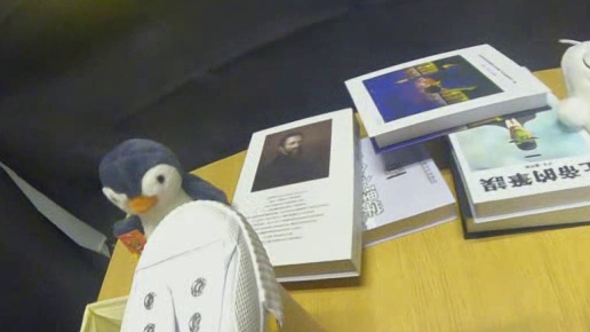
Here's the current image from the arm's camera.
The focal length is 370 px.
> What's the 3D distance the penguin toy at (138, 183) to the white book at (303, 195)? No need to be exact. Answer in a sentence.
Between the penguin toy at (138, 183) and the white book at (303, 195), the distance is 195 millimetres.
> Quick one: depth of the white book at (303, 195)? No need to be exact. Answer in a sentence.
In this image, the depth of the white book at (303, 195) is roughly 450 millimetres.
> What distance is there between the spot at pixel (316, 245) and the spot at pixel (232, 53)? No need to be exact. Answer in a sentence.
Measured point to point, the spot at pixel (316, 245) and the spot at pixel (232, 53) are 489 millimetres apart.
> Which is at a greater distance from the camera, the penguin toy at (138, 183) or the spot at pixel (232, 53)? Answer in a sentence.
Of the two, the penguin toy at (138, 183) and the spot at pixel (232, 53), the farther is the spot at pixel (232, 53).
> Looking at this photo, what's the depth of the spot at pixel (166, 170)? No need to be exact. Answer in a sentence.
The spot at pixel (166, 170) appears at a camera distance of 430 millimetres.
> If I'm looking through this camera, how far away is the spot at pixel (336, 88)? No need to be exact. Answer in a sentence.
From the lens, the spot at pixel (336, 88) is about 741 millimetres away.
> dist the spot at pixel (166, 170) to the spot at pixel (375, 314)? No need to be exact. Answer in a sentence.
The 3D distance between the spot at pixel (166, 170) and the spot at pixel (375, 314) comes to 302 millimetres.
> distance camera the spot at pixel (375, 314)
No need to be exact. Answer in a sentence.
In camera coordinates, the spot at pixel (375, 314) has a depth of 356 millimetres.
